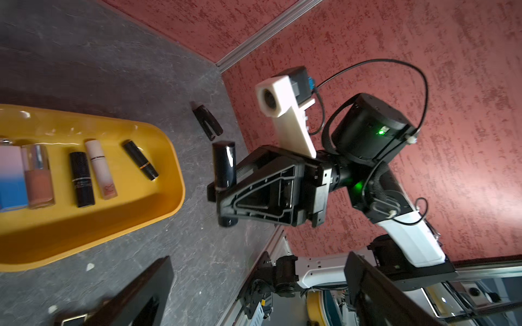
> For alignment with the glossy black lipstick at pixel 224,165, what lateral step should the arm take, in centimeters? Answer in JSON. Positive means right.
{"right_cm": -2.9}
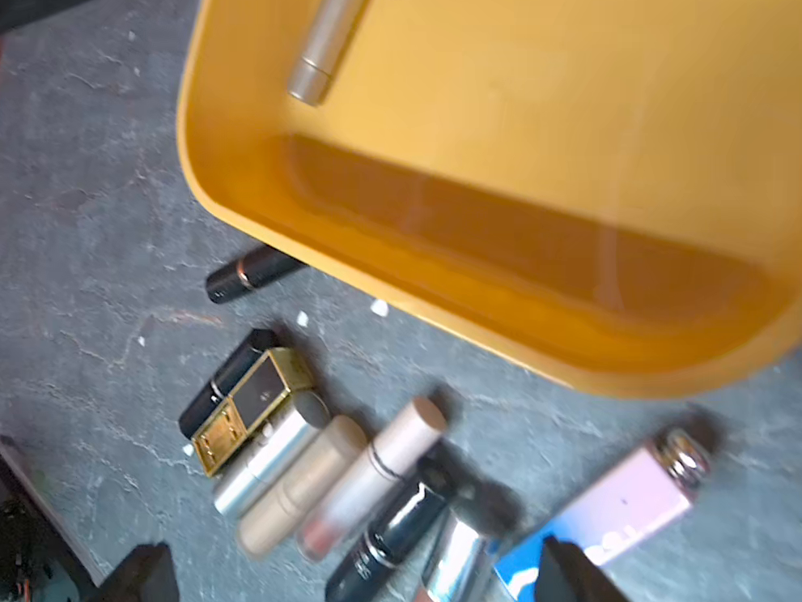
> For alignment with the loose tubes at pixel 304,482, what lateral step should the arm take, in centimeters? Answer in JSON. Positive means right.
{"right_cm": -2.2}
